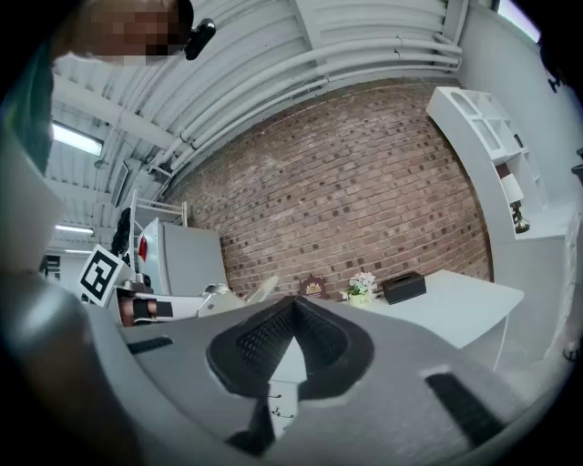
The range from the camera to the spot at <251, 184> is 117.6 cm.
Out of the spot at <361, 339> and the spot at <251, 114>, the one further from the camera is the spot at <251, 114>.
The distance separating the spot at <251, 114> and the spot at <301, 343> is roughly 163.9 cm.
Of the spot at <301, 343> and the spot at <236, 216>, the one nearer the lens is the spot at <301, 343>.
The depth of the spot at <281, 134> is 113.6 cm.
